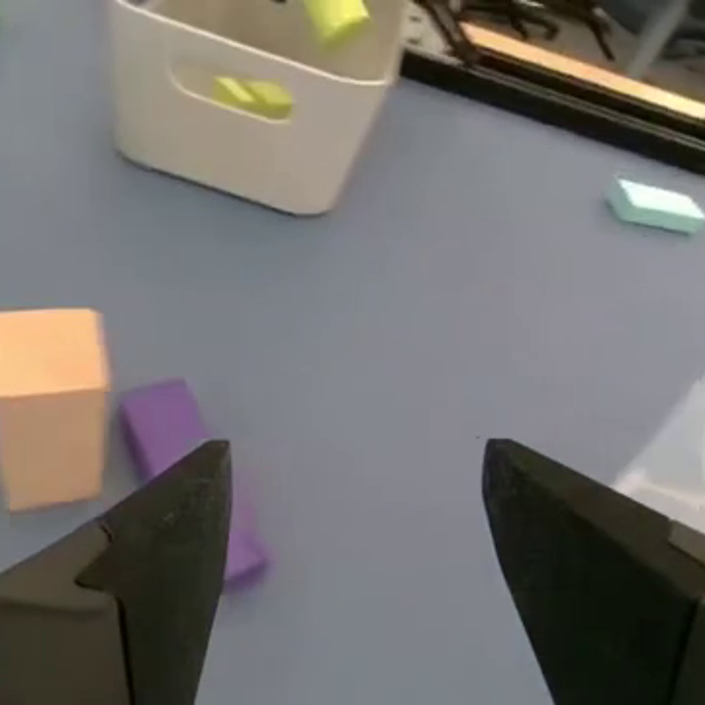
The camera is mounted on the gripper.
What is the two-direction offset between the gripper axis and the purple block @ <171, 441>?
Left: 5.2 centimeters, down: 4.5 centimeters.

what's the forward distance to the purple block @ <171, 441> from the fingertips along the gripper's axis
9.1 centimeters.

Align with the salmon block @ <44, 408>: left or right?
Left.

